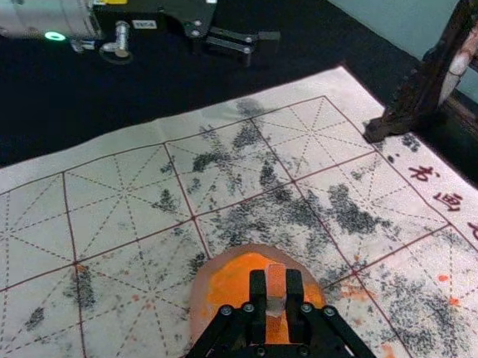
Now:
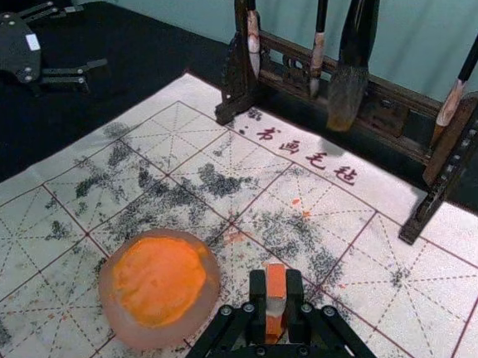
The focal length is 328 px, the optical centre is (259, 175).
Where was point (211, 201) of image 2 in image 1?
[336, 234]
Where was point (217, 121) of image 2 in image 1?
[363, 135]
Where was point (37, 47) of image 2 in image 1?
[214, 1]
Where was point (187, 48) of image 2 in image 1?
[346, 37]
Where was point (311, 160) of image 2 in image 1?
[475, 230]
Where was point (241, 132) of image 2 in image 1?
[390, 159]
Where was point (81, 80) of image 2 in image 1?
[247, 51]
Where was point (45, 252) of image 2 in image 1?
[148, 220]
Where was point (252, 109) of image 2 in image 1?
[409, 135]
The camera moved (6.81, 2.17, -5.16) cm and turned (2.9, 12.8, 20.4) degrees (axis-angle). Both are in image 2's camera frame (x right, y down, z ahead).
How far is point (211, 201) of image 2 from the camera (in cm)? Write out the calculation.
In image 1: (336, 234)
Lens distortion: small
Without the rotation = (336, 234) rotated by (-2.9, -12.8, -20.4) degrees = (281, 232)
Disparity in x = 281 - 211 = 70 px
Pixels from centre = 281 - 259 = 22 px
Depth = (focal length · move right - pixels from centre · move ahead) / disparity = (328 · 6.81 - 22 · (-5.16)) / 70 = (2233.68 - (-113.52)) / 70 = 2347.2 / 70 = 33.5 cm
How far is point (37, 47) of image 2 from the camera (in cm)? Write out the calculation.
In image 1: (214, 1)
Lens distortion: small
Without the rotation = (214, 1) rotated by (-2.9, -12.8, -20.4) degrees = (79, 50)
Disparity in x = 79 - 37 = 42 px
Pixels from centre = 79 - 259 = -180 px
Depth = (focal length · move right - pixels from centre · move ahead) / disparity = (328 · 6.81 - (-180) · (-5.16)) / 42 = (2233.68 - 928.8) / 42 = 1304.88 / 42 = 31.1 cm
